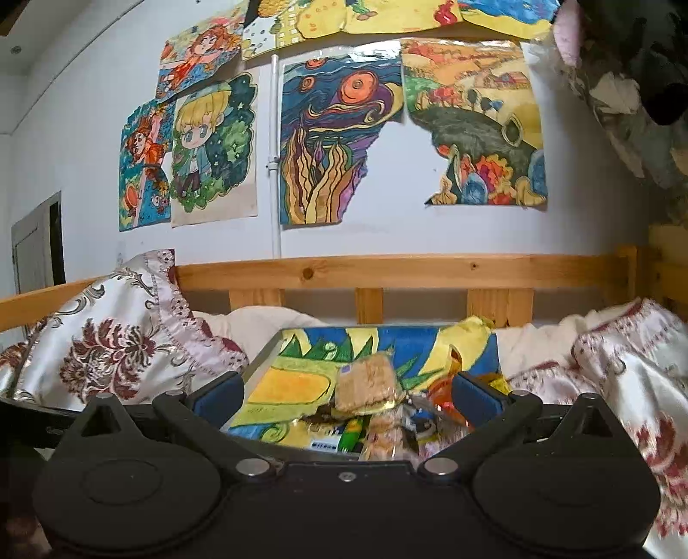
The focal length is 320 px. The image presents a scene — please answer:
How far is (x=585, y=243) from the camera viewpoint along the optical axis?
19.33 inches

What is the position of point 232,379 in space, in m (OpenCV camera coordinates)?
(-0.045, 0.032, 0.118)

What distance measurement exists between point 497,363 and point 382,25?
2.219ft

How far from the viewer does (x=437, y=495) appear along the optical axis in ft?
0.157

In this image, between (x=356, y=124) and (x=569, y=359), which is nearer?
(x=569, y=359)

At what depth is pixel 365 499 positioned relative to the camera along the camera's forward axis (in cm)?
4.8

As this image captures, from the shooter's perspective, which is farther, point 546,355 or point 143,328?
point 143,328

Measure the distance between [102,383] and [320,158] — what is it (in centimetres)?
56.1

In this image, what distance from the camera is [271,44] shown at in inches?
21.52

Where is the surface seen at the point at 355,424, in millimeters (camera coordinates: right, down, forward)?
(8, 143, 342)

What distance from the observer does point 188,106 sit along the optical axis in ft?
2.117

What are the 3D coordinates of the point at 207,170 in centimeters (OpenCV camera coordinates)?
(-32.9, -29.6, 65.8)

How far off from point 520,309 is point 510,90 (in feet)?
1.387

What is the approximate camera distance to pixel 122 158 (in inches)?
28.84

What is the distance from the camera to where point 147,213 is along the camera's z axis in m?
0.729

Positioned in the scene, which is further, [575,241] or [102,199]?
[102,199]

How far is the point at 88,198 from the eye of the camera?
0.804 metres

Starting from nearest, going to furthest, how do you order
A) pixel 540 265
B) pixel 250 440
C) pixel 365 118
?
pixel 250 440, pixel 540 265, pixel 365 118

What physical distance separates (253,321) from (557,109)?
2.370ft

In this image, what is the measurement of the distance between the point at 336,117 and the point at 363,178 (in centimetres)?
14.3

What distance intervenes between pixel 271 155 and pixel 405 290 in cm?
39.2

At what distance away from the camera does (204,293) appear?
646mm

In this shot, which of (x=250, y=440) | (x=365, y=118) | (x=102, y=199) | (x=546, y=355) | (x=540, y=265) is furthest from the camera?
(x=102, y=199)
